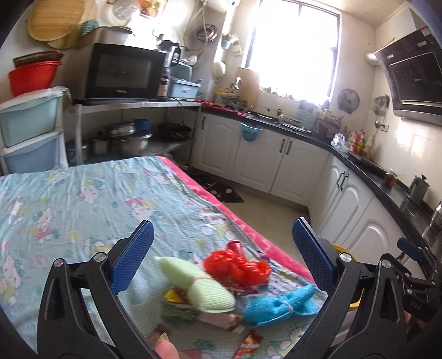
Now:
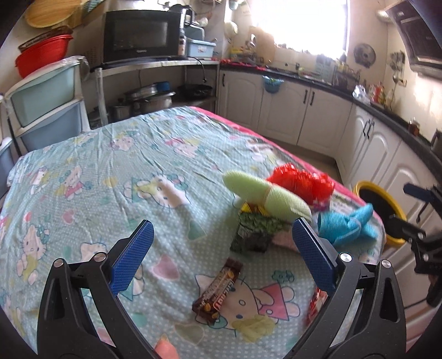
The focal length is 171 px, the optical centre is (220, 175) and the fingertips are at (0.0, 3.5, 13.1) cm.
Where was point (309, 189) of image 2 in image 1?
[241, 276]
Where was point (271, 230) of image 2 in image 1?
[186, 316]
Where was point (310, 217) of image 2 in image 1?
[231, 308]
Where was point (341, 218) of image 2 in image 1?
[269, 304]
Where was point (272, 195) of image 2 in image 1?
[193, 289]
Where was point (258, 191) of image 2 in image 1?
[184, 281]
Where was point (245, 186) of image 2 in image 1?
[173, 274]
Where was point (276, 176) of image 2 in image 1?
[210, 260]
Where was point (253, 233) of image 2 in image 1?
[171, 315]
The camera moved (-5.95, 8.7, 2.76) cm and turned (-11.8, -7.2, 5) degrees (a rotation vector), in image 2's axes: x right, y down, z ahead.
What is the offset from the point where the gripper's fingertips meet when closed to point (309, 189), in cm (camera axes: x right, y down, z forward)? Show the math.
Match in image 1: (241, 276)
Lens distortion: too large to triangulate
Depth: about 23.7 cm
Right of the camera: about 13.7 cm
Down from the camera: about 2.2 cm
Offset = (right, down, depth) - fingertips = (13.7, 2.2, 23.7) - (0.0, 3.5, 13.1) = (13.7, -1.3, 10.6) cm
Is that point where the fingertips would close? no
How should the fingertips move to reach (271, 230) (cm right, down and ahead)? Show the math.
Match in image 1: (186, 316)
Lens distortion: too large to triangulate
Depth: about 16.5 cm
Right of the camera: about 5.2 cm
Down from the camera: about 5.6 cm
Offset = (right, down, depth) - fingertips = (5.2, 5.6, 16.5) - (0.0, 3.5, 13.1) = (5.2, 2.1, 3.4) cm
Is that point where the fingertips would close? no
